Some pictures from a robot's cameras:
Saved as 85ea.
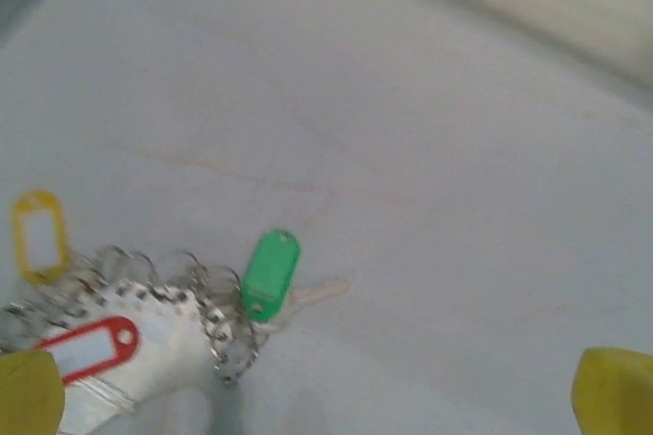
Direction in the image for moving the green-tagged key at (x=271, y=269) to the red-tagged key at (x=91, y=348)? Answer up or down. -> Down.
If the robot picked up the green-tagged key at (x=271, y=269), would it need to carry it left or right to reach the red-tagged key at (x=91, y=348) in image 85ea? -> Left.
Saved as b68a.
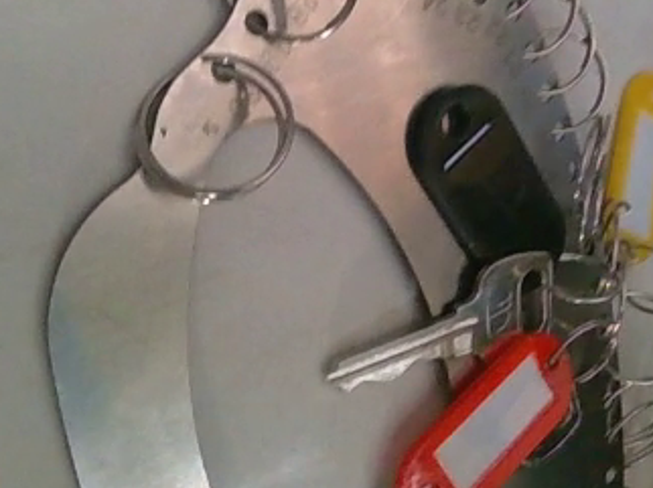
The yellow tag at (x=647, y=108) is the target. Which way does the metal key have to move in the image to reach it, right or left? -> Right.
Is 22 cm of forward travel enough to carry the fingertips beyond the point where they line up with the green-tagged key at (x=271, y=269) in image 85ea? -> Yes.
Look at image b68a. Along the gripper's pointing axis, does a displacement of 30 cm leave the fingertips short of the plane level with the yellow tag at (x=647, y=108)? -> No.
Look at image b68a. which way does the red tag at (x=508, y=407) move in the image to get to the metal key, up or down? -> Up.
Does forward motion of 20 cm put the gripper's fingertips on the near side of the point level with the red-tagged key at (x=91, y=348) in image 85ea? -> No.
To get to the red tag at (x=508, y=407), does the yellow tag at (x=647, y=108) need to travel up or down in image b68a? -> Down.
